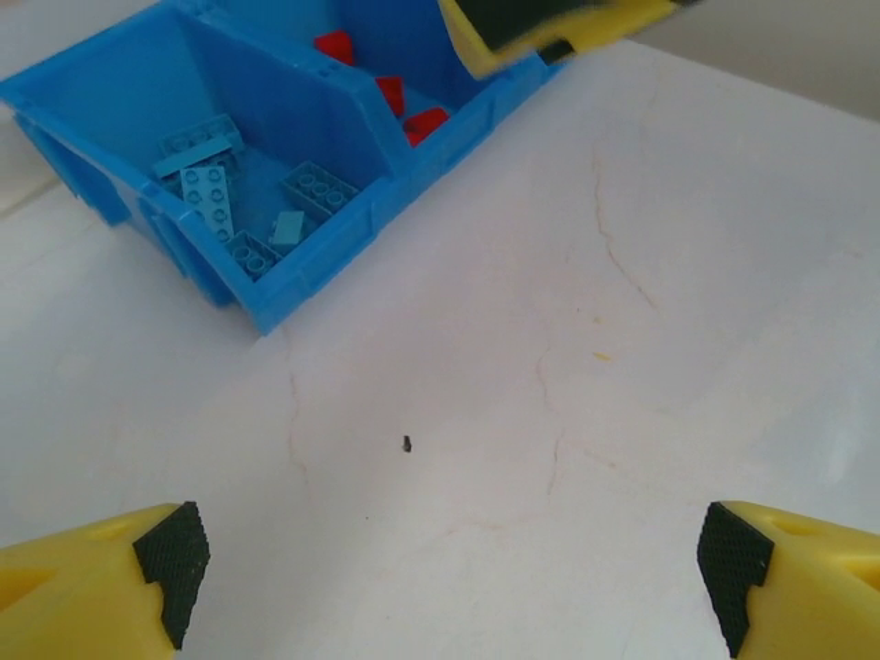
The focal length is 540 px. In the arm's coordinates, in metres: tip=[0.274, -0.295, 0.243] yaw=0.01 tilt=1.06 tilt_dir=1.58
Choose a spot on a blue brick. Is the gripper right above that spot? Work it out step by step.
Blue brick: pixel (206, 191)
Spot straight below the gripper: (454, 646)
Error right in the picture ≈ -0.179 m
Error up in the picture ≈ 0.290 m
Picture right, in the arm's axes = (cos(yaw), sin(yaw)) = (cos(0.01), sin(0.01)) = (1.000, 0.010)
Picture up, in the arm's axes = (-sin(yaw), cos(yaw)) = (-0.010, 1.000)
Move = error right · picture right + error up · picture up = -0.179 · (1.000, 0.010) + 0.290 · (-0.010, 1.000) = (-0.182, 0.288) m
Goal = tip + move = (0.274, -0.295) + (-0.182, 0.288) = (0.092, -0.007) m
Distance to move = √((-0.182)² + 0.288²) = 0.341 m
Lined up (within 0.02 m)? 0.341 ≥ 0.02, so no
